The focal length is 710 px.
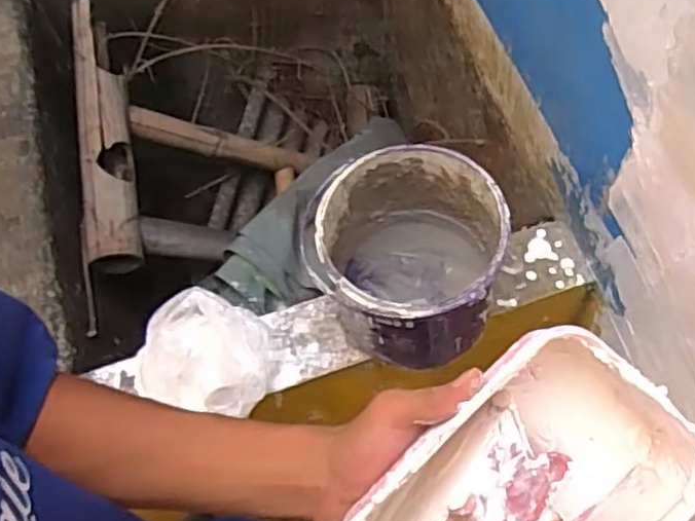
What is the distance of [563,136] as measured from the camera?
31.68 inches

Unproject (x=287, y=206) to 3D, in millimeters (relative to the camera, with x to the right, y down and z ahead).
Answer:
(-98, -91, 1187)

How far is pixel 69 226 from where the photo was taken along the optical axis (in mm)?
1075

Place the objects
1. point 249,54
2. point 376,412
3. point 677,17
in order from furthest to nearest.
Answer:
point 249,54 → point 677,17 → point 376,412

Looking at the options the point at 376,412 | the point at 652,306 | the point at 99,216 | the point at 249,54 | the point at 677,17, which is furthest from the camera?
the point at 249,54

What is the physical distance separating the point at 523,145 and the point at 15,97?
74.3cm

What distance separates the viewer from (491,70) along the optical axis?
0.980m

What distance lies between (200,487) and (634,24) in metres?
0.484

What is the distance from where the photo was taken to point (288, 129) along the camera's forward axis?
5.094ft

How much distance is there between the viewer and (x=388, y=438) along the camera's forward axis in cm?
39.2

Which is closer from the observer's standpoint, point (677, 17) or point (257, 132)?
point (677, 17)

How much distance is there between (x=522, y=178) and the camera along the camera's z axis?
1001mm

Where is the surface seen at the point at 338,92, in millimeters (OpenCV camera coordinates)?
(-19, -423, 1784)

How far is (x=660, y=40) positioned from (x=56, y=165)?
87.3 cm

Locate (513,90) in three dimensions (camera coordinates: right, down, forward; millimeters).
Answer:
(221, -225, 919)

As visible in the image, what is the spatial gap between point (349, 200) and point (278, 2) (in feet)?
2.804

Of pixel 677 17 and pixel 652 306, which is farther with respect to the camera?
pixel 652 306

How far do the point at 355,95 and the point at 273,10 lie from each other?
31.2cm

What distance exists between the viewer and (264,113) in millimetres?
1550

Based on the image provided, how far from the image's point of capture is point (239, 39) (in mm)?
1421

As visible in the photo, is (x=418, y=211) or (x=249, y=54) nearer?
(x=418, y=211)

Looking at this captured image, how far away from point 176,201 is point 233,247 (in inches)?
26.68

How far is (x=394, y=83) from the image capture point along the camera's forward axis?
1.752 metres
